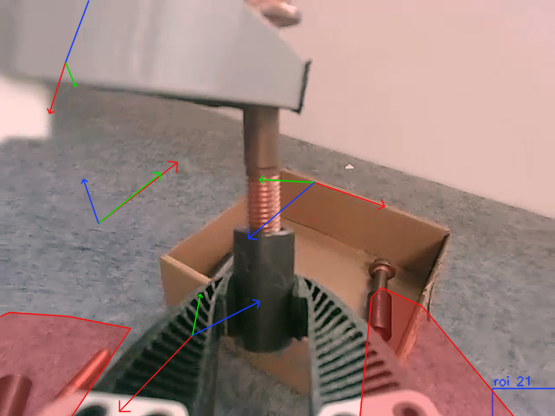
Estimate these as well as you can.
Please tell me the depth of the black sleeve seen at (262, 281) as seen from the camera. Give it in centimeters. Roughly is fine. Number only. 11
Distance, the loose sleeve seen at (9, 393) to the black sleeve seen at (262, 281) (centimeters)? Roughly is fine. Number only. 19
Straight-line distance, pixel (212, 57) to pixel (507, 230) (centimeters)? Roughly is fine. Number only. 41
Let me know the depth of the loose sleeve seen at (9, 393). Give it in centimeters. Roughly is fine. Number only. 21
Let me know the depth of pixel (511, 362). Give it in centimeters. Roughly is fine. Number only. 27
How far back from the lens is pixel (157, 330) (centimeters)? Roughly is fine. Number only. 9
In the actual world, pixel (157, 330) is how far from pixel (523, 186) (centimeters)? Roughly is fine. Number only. 44
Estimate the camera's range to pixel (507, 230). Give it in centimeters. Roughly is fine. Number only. 40
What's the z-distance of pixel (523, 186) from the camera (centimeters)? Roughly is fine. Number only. 43
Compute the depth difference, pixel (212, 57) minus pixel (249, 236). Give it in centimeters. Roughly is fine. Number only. -5
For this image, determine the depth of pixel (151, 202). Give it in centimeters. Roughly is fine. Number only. 39
